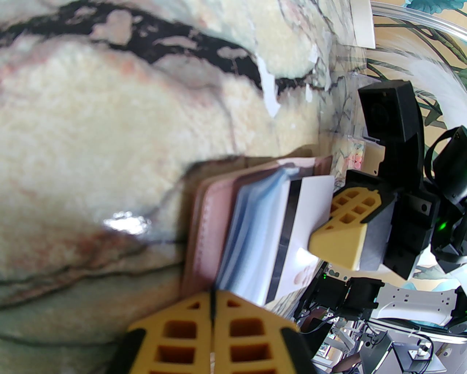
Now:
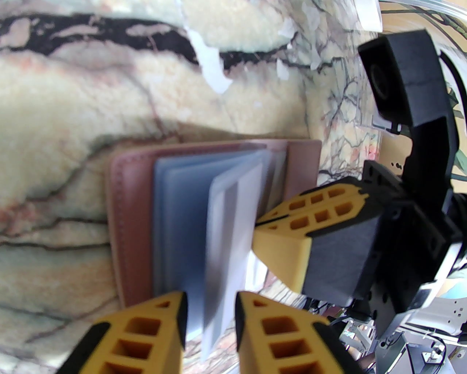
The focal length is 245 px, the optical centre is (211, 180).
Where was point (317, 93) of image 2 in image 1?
[327, 112]
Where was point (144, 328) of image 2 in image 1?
on the gripper
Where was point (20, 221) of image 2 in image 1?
[107, 251]
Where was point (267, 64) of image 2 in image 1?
[300, 89]
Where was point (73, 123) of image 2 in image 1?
[172, 143]
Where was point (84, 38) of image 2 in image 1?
[185, 52]
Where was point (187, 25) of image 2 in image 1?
[257, 51]
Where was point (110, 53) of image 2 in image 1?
[205, 72]
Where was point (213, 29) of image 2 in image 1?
[272, 56]
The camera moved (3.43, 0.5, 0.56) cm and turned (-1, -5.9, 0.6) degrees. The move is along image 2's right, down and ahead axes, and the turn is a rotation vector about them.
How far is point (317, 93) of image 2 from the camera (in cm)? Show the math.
Same point in image 1: (327, 112)
Lens distortion: too large to triangulate
Depth by eye: about 16.6 cm
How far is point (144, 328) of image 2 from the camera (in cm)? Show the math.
Same point in image 1: it moves with the camera, so can't triangulate
Depth by eye: about 7.0 cm
